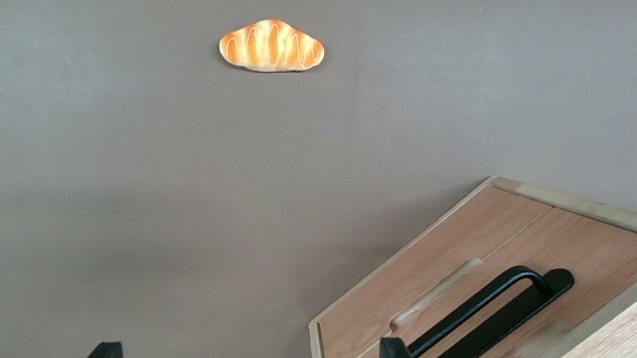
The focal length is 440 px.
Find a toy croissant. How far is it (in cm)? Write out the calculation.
Position in the image: (271, 46)
Endpoints: (219, 46), (323, 46)
Size in pixels = 323 - 219 = 104 px
Physical size ≈ 13.4 cm
Depth = focal length · physical size / size in pixels = 440 · 13.4 / 104 = 56.7 cm
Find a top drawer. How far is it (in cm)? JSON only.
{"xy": [582, 247], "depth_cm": 37.0}
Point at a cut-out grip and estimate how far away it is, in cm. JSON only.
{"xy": [434, 295], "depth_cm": 46.9}
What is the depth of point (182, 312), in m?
0.635
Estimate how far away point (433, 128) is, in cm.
59.4
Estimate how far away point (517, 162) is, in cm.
59.9
